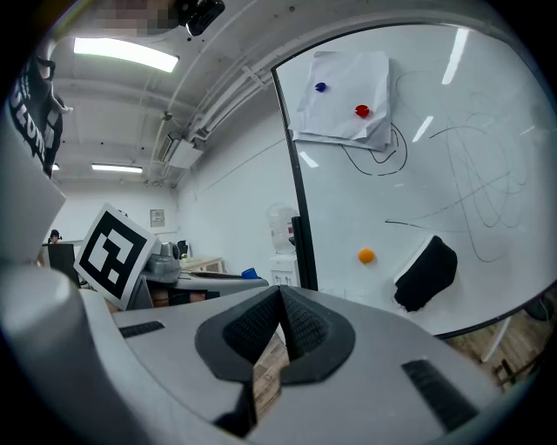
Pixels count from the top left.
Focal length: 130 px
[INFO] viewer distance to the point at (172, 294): 0.086 metres
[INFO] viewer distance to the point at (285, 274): 1.140 metres
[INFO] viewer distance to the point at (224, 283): 0.112 metres
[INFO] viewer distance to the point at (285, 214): 1.258 metres
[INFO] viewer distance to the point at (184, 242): 3.264 metres
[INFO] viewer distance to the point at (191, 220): 3.148 metres
